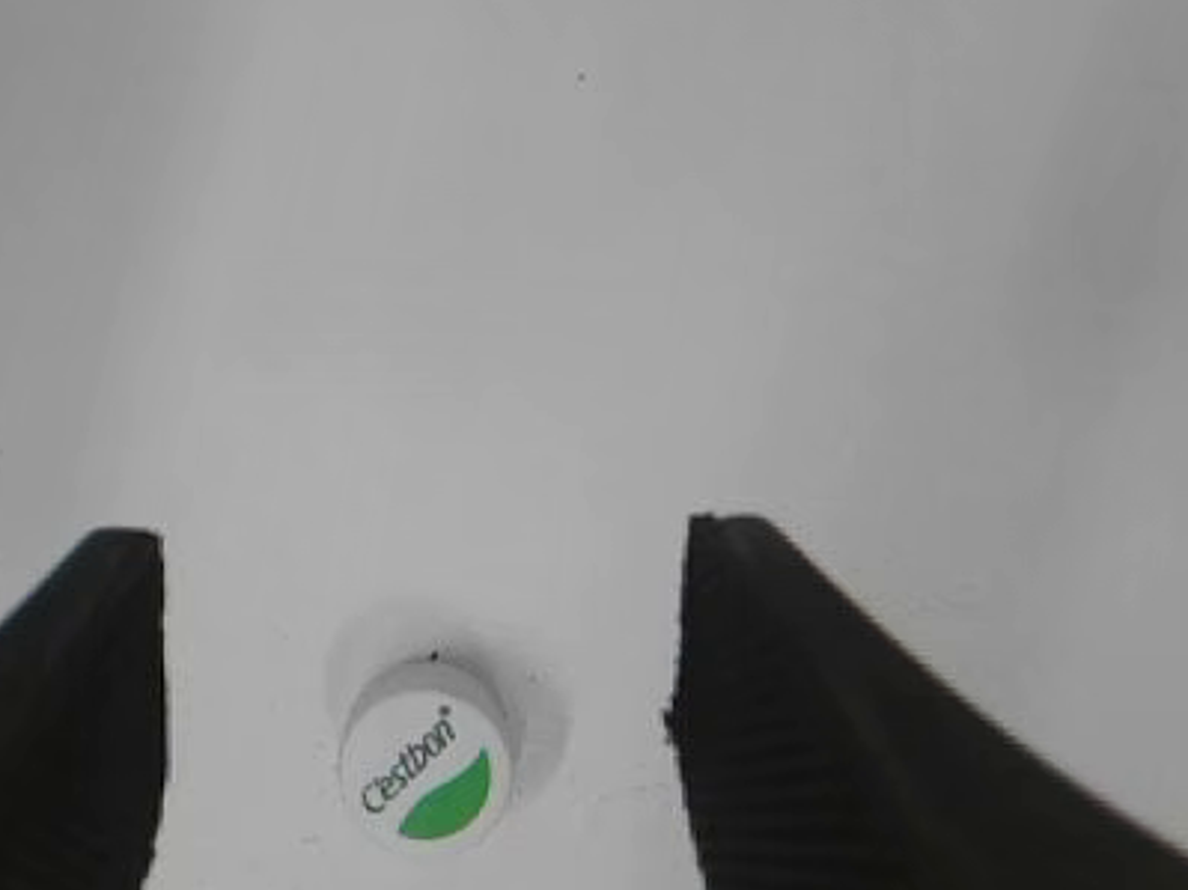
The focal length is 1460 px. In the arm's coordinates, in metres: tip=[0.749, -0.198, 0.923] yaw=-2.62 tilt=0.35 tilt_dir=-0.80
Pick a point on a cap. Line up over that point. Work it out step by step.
Cap: pixel (427, 763)
Where the gripper would land: (481, 400)
Error right in the picture: about -0.009 m
Error up in the picture: about -0.063 m
Picture right, in the arm's axes = (cos(yaw), sin(yaw)) = (cos(-2.62), sin(-2.62)) = (-0.867, -0.498)
Picture up, in the arm's axes = (-sin(yaw), cos(yaw)) = (0.498, -0.867)
Move = error right * picture right + error up * picture up = -0.009 * (-0.867, -0.498) + (-0.063) * (0.498, -0.867) = (-0.024, 0.059) m
Target = tip + move = (0.749, -0.198) + (-0.024, 0.059) = (0.725, -0.139) m
Length of the move = sqrt((-0.024)^2 + 0.059^2) = 0.064 m
Lined up to begin with (within 0.02 m)? 0.064 >= 0.02, so no
